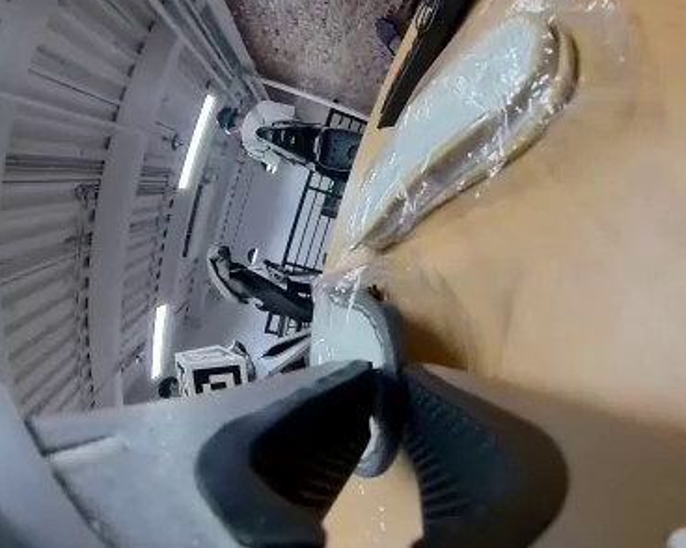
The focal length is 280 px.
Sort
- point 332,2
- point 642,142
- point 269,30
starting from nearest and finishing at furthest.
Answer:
point 642,142, point 332,2, point 269,30

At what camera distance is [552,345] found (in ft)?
0.250

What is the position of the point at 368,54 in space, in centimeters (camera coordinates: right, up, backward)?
(20.0, 231.3, -244.4)

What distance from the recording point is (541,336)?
8.2 cm

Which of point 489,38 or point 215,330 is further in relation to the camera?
point 215,330

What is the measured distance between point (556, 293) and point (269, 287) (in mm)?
1733

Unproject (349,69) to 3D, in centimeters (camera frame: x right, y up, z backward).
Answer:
(0.8, 251.9, -295.8)

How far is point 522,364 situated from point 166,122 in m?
4.341

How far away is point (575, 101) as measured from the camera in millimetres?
74

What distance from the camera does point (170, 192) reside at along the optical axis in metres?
4.017

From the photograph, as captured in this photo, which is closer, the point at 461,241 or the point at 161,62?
the point at 461,241

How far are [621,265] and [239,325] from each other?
215.79 inches

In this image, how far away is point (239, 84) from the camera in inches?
158.56

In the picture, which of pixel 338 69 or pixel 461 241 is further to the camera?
pixel 338 69

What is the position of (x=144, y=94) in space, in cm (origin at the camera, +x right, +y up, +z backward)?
(-204.7, 166.2, -221.3)

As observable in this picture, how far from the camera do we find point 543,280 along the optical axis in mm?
85

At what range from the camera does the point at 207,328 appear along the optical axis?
201.06 inches

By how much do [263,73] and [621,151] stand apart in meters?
5.205

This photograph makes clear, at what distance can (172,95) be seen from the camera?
9.727 ft

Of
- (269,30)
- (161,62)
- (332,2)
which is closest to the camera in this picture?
(332,2)

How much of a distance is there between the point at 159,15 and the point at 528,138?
3.691m

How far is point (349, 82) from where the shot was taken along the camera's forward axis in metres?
3.348

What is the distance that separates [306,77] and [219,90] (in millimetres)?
1376
